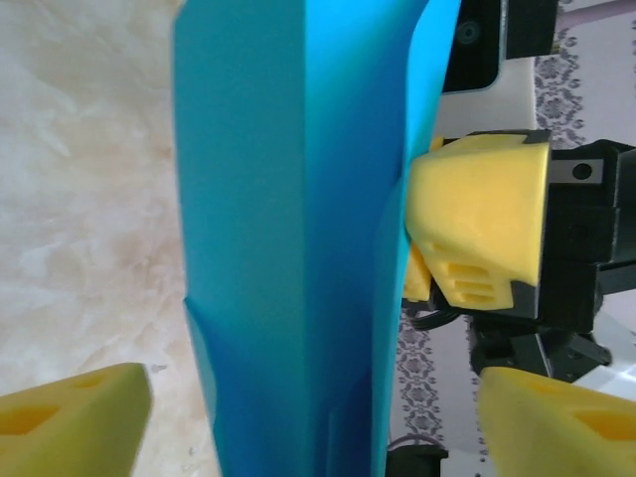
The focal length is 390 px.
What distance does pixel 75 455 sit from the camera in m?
0.066

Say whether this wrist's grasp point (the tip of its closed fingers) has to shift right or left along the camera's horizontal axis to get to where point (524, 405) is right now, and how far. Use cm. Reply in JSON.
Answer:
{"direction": "right", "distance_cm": 4.0}

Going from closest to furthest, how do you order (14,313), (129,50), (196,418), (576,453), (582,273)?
(576,453) < (582,273) < (14,313) < (129,50) < (196,418)

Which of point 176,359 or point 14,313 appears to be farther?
point 176,359

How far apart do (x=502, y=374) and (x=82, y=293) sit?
21.4 centimetres

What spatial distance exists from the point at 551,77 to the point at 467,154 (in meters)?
0.686

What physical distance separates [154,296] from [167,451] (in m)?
0.103

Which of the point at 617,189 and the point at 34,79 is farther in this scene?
the point at 34,79

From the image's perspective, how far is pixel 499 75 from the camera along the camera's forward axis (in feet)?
0.446

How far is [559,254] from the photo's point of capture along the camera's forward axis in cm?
12.2

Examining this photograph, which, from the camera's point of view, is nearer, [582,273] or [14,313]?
[582,273]

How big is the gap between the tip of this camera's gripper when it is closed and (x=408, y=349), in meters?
0.693

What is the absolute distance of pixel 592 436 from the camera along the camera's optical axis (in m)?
0.060

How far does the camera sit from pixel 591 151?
0.417 feet

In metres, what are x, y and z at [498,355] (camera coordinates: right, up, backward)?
(0.105, -0.064, -0.219)

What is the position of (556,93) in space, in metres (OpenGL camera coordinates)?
(0.390, 0.235, -0.614)

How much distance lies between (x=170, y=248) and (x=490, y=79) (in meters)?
0.228

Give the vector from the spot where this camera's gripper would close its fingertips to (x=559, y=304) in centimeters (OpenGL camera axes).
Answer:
(7.7, 1.5, -2.8)

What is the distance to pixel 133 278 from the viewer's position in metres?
0.249

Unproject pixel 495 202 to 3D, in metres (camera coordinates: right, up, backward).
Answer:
(0.036, 0.008, -0.077)

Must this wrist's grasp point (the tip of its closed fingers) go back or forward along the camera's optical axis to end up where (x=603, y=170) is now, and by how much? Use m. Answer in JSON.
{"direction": "forward", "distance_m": 0.030}

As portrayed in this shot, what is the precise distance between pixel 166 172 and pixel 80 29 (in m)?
0.099

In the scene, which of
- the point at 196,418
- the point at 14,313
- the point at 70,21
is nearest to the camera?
the point at 14,313

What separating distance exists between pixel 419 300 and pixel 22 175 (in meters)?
0.198

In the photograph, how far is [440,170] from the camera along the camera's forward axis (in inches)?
2.99

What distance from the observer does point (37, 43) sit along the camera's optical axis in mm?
206

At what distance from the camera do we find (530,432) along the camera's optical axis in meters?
0.073
